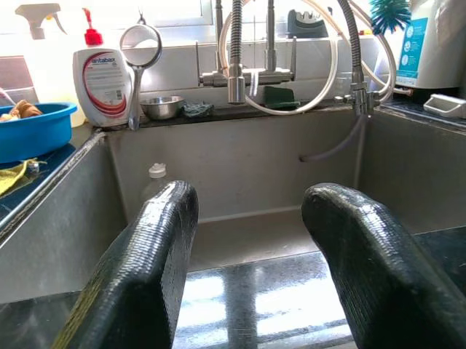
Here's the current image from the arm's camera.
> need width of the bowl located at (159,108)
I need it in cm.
The breadth of the bowl located at (159,108) is about 7.2 cm.
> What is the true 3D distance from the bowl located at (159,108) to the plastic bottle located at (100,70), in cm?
The plastic bottle located at (100,70) lies at a distance from the bowl located at (159,108) of about 11.3 cm.
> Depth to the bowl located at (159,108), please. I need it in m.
In camera coordinates, the bowl located at (159,108) has a depth of 0.532 m.
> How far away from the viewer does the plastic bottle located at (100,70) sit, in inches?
The plastic bottle located at (100,70) has a depth from the camera of 19.4 in.
